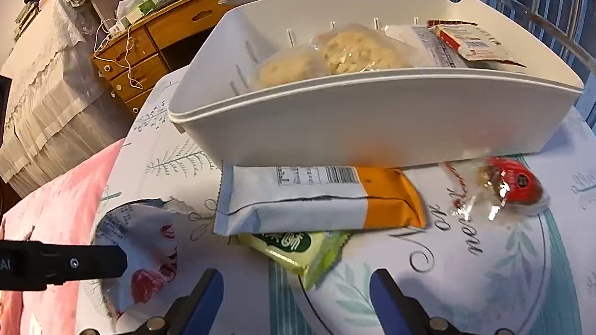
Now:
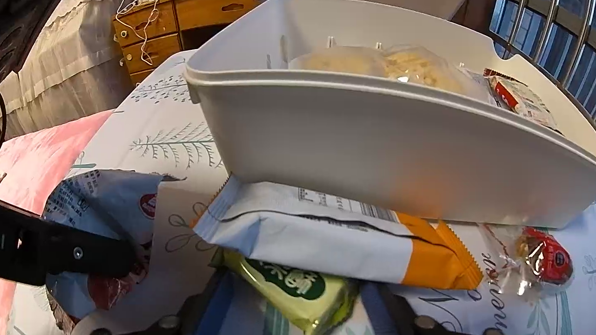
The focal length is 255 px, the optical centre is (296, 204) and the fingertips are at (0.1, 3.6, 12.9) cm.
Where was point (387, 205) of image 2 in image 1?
[351, 162]
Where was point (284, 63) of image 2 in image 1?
[253, 67]
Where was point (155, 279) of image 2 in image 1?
[183, 272]
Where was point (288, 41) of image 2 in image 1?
[252, 45]
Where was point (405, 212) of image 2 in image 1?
[369, 165]
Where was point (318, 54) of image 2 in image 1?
[270, 61]
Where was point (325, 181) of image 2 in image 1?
[295, 159]
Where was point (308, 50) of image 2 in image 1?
[271, 48]
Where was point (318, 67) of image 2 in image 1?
[268, 79]
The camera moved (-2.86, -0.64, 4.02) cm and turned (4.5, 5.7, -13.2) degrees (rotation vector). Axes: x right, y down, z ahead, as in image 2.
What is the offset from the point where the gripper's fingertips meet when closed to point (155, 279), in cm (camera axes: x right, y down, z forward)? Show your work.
Same point in image 1: (183, 272)
Lens distortion: too large to triangulate
Depth ≈ 12.1 cm
Right of the camera ≈ -7.8 cm
Down from the camera ≈ 4.1 cm
From the fingertips = (right, down, depth) − fingertips = (-7.8, 4.1, 12.1) − (0.1, 3.6, 12.9) = (-7.9, 0.5, -0.8) cm
Would closing now pinch that exact spot? no
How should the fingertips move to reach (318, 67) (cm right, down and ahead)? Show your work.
Same point in image 1: (268, 79)
Lens distortion: significant, but it mostly cancels in the depth
Corrected for the turn = (268, 79) rotated by (-4.5, -5.7, 13.2) degrees = (270, 96)
Parallax in x = 270 − 318 = -48 px
Pixels from centre = 270 − 296 = -26 px
Depth = (focal length × move right − pixels from centre × move ahead) / parallax = (255 × (-2.86) − (-26) × 4.02) / (-48) = (-729.3 − (-104.52)) / (-48) = -624.78 / (-48) = 13.0 cm
Right of the camera ≈ 1.2 cm
Down from the camera ≈ -7.8 cm
From the fingertips = (right, down, depth) − fingertips = (1.2, -7.8, 13.0) − (0.1, 3.6, 12.9) = (1.1, -11.4, 0.1) cm
Would closing now pinch that exact spot? no
